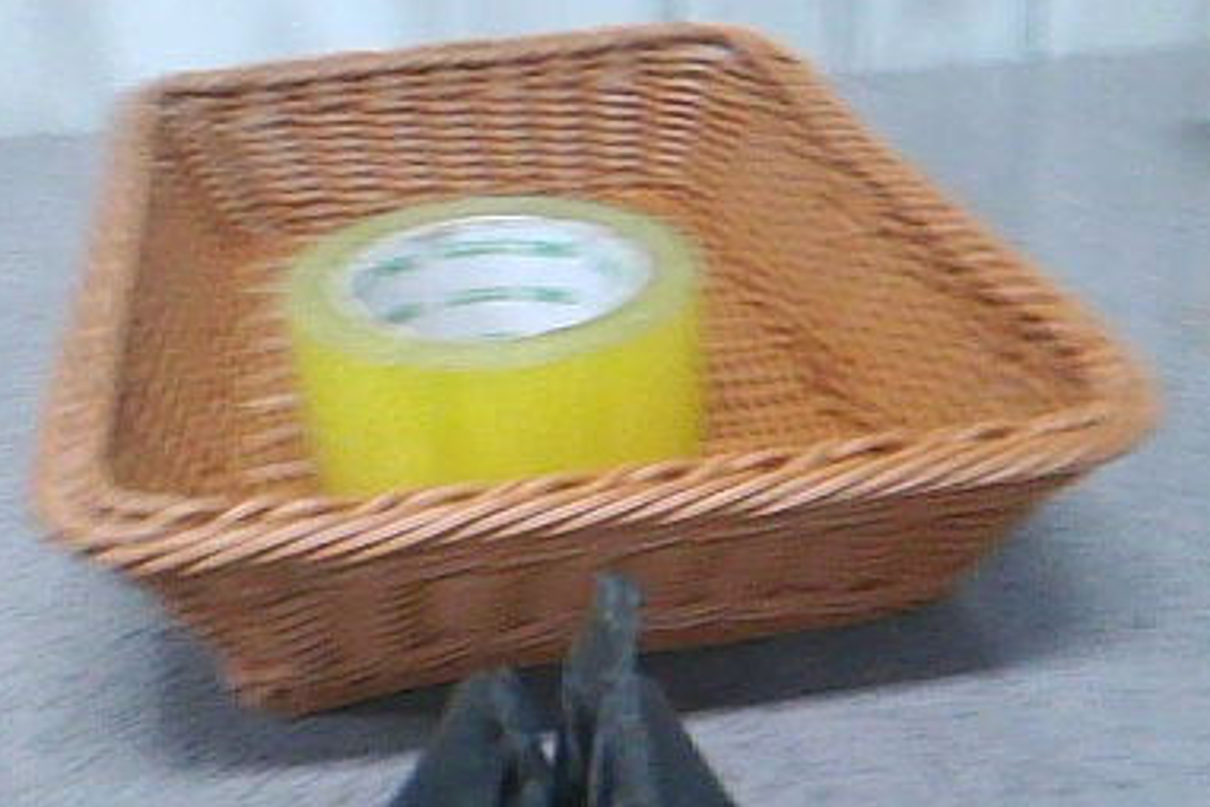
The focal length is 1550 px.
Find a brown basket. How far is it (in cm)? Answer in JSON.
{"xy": [906, 386], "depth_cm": 41.8}
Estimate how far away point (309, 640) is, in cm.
32.7
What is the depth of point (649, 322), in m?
0.378
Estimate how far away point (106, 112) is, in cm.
74.5
